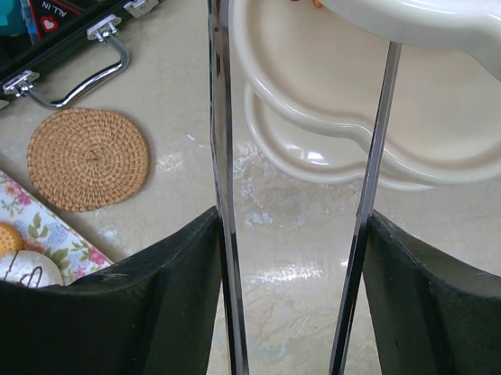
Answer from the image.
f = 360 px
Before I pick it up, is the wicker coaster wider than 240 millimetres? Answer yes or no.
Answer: No.
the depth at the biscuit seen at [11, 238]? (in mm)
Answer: 356
